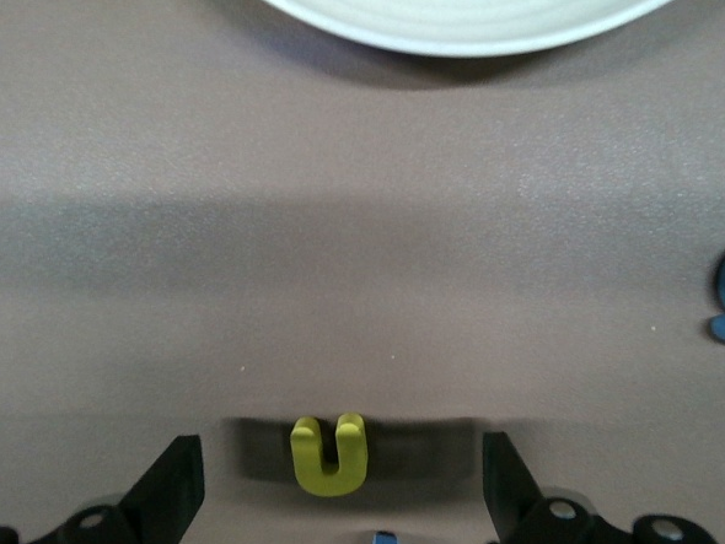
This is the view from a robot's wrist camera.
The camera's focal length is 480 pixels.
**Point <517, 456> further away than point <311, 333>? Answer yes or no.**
no

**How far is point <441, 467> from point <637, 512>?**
The vector from point <441, 467> to point <637, 512> has a length of 6.6 cm.

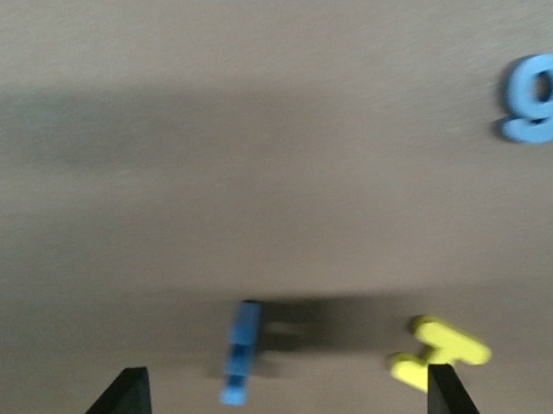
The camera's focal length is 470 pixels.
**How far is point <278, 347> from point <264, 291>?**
The vector from point <278, 347> to point <264, 291> has a length of 2.7 cm.

